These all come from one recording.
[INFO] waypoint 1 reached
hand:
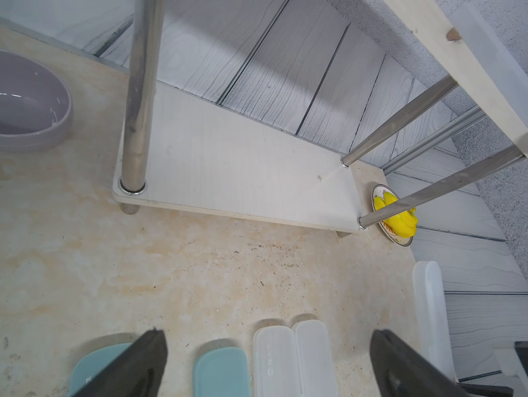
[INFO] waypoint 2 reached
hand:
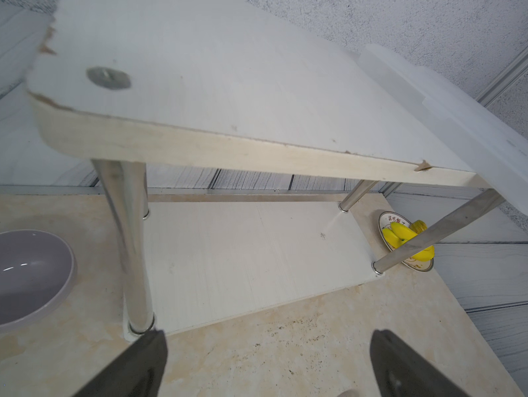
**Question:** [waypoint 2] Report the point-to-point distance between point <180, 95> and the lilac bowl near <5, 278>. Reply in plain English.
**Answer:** The distance from point <180, 95> to the lilac bowl near <5, 278> is 14.7 inches.

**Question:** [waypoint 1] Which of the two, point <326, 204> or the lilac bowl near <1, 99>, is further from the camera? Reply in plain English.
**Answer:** In terms of distance to the camera, between point <326, 204> and the lilac bowl near <1, 99> the larger belongs to point <326, 204>.

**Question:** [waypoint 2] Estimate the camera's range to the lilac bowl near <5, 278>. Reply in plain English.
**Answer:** Relative to the camera, the lilac bowl near <5, 278> sits at a depth of 10.7 inches.

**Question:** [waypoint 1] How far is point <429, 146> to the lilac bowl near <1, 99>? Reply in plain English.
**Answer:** The distance separating point <429, 146> and the lilac bowl near <1, 99> is roughly 38.2 inches.

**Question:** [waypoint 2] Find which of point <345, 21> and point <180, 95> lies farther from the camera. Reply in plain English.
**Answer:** In terms of distance to the camera, between point <345, 21> and point <180, 95> the larger belongs to point <345, 21>.

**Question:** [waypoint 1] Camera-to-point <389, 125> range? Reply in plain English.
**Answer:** In camera coordinates, point <389, 125> has a depth of 18.6 inches.

